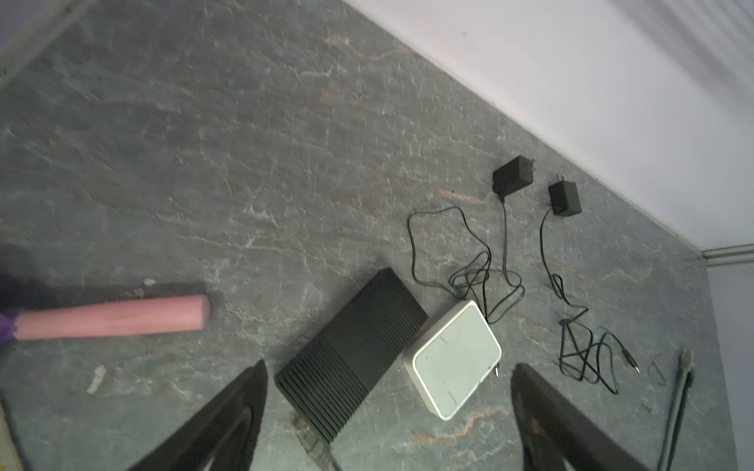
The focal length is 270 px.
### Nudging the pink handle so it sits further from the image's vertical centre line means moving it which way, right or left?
Left

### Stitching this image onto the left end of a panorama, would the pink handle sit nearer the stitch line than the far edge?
No

